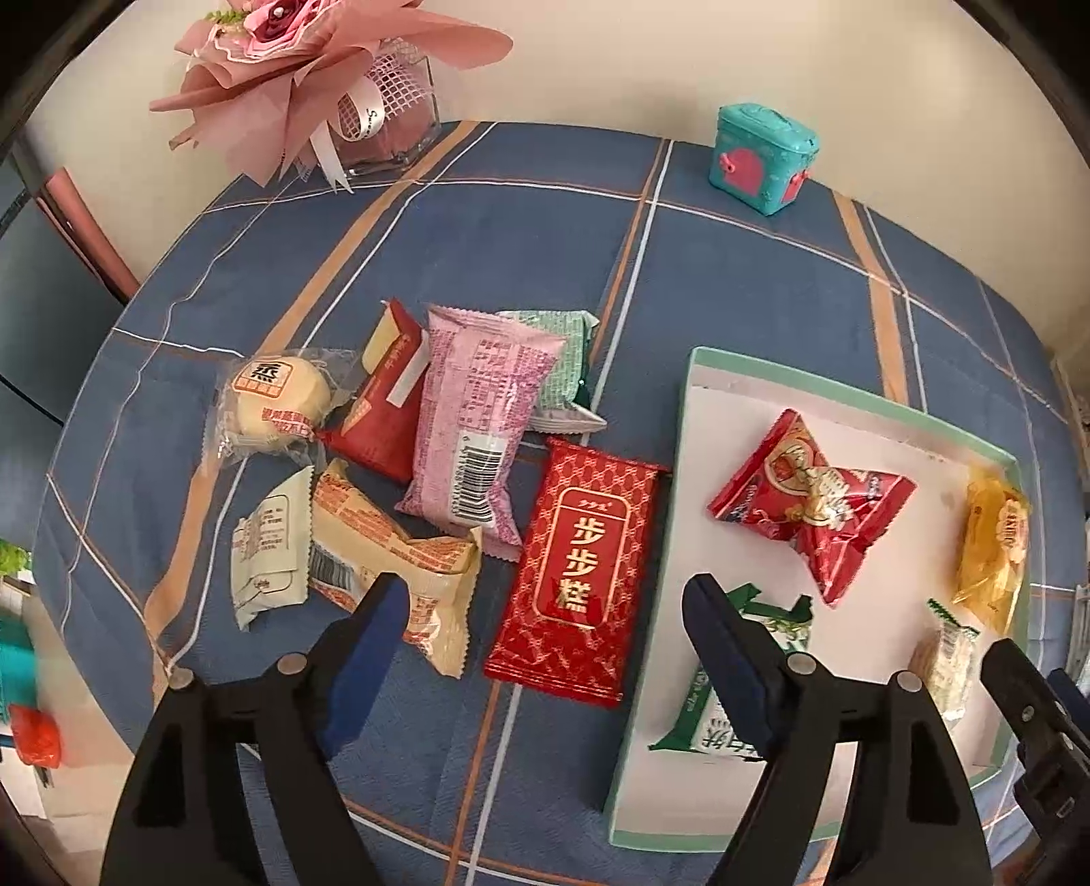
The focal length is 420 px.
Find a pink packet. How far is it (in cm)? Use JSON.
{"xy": [490, 367], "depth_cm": 15.9}
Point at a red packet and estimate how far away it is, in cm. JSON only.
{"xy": [376, 435], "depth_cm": 18.2}
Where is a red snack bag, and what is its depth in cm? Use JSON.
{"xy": [785, 493], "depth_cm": 16.5}
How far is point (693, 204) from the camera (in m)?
0.281
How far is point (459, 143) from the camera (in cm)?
34.5
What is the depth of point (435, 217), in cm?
28.7
